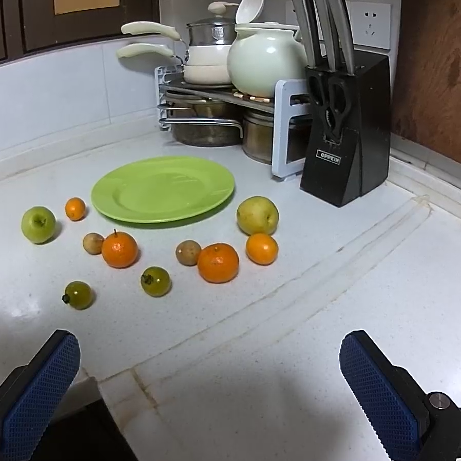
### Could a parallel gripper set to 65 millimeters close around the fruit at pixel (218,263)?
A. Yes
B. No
A

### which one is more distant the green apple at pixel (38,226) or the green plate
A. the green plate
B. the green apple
A

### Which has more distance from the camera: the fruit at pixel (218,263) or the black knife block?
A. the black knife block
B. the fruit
A

